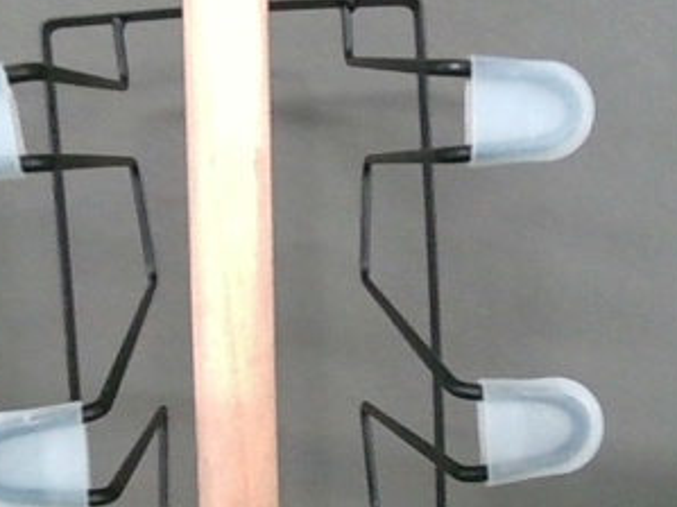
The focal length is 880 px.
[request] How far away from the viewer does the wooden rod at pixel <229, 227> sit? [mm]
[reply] 138mm.
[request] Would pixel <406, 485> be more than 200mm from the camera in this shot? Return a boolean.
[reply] True
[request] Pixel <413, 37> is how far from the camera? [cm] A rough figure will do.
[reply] 40cm.
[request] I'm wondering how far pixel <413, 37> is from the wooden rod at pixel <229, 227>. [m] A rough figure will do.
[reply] 0.29m.
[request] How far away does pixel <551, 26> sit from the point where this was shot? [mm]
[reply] 409mm.
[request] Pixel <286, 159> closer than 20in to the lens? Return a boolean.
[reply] True
